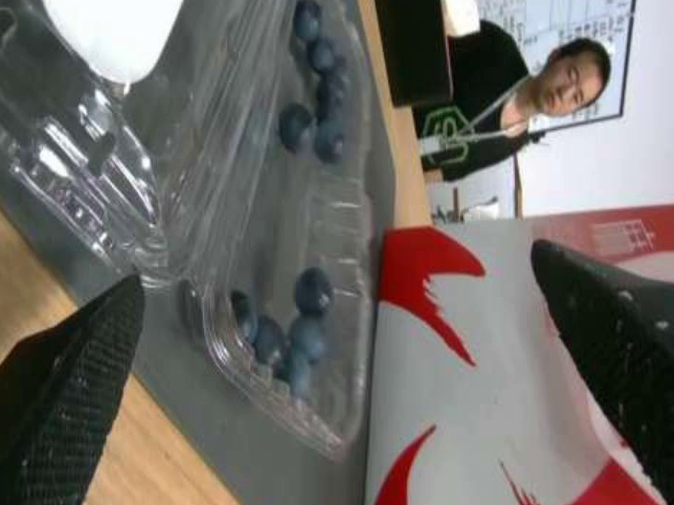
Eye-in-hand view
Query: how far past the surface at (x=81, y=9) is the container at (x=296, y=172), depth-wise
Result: About 173 mm.
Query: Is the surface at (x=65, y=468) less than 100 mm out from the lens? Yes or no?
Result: Yes.
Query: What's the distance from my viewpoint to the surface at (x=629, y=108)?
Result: About 2817 mm.
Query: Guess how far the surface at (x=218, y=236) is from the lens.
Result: About 186 mm.
